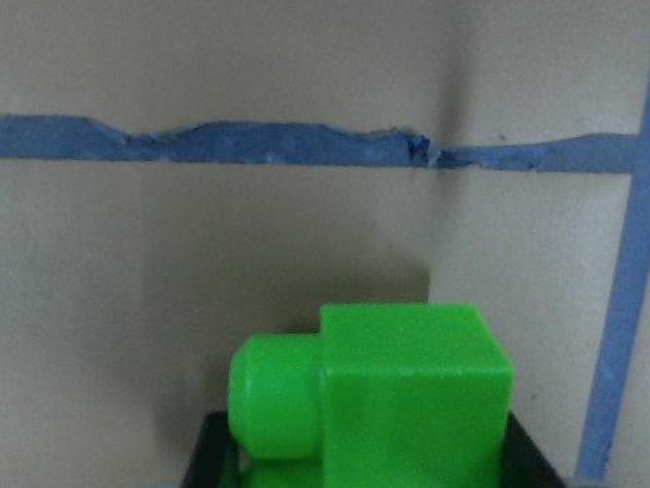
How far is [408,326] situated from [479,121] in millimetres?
53

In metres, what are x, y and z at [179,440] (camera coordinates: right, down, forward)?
(-0.039, 0.053, 0.170)

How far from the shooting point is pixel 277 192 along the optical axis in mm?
152

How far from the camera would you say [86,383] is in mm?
162

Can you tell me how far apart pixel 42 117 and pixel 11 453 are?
90 millimetres

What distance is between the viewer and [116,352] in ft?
0.526

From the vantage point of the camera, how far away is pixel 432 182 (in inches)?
6.12

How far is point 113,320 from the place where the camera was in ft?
0.517

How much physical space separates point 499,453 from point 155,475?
95 millimetres

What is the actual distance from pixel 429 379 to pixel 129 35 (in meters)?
0.098

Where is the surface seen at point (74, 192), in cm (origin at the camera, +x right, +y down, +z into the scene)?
(-5.9, -1.2, 14.6)

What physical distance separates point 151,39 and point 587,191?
0.113m

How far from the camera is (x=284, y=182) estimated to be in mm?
151

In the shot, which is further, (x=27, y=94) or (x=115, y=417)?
(x=115, y=417)

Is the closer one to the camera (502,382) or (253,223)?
(502,382)

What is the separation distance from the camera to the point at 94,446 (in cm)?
16.8

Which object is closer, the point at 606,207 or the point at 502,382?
the point at 502,382

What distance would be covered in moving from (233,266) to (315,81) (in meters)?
0.050

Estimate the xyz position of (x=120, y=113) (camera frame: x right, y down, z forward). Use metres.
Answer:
(-0.047, -0.030, 0.142)

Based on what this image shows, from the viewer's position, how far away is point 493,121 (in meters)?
0.152

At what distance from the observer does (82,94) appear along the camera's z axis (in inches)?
5.50
